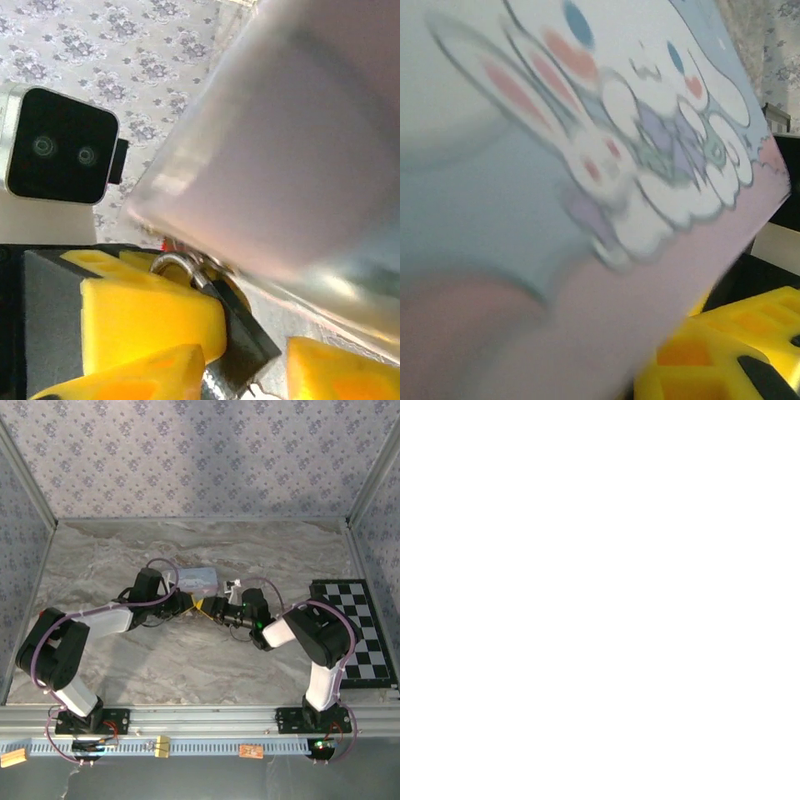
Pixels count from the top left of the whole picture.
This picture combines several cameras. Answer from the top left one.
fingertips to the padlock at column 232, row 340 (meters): 0.006
